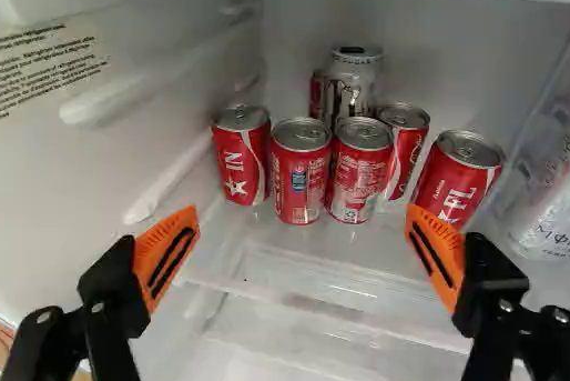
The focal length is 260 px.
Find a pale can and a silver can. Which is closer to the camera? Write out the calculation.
Pale can: pixel (242, 126), depth ≈ 24.3 cm
Silver can: pixel (568, 207), depth ≈ 21.1 cm
Comparison: 21.1 < 24.3
Closer to the camera: silver can
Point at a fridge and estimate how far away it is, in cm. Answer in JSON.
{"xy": [124, 7], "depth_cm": 16.0}
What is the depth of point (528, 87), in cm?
32.9
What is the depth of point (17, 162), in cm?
12.0
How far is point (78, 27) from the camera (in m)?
0.136
